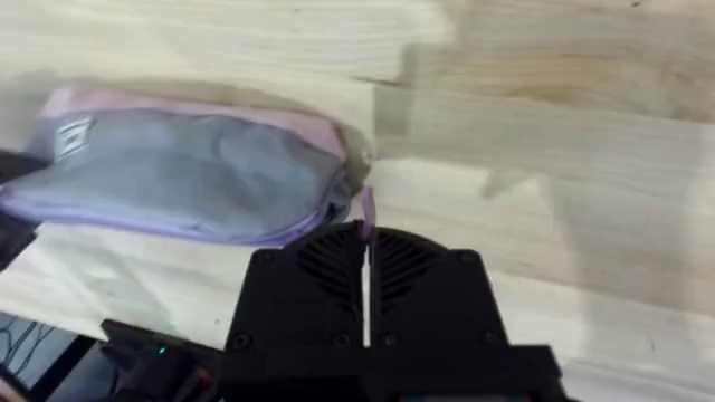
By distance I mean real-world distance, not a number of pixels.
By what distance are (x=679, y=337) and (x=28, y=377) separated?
3.068 metres

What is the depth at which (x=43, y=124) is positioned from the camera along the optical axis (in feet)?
0.892

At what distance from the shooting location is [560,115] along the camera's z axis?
0.726 feet

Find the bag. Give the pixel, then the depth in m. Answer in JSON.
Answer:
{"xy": [191, 168], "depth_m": 0.237}

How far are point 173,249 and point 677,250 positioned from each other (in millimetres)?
407

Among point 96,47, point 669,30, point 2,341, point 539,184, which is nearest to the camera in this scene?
point 669,30

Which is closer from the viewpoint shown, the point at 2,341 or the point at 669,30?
the point at 669,30

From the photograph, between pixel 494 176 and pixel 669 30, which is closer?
pixel 669 30

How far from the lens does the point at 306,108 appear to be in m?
0.260

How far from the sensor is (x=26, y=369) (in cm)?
235.5

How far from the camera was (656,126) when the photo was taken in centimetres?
21.2

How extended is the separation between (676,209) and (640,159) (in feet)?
0.141

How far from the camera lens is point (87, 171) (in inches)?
9.40

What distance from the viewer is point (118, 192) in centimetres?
23.0

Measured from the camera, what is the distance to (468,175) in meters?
0.260

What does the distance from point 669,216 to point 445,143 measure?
5.46 inches

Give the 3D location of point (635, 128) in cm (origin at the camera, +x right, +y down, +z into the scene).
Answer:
(14.4, -3.5, 21.5)

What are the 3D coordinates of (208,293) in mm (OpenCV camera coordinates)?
(-163, 104, 431)
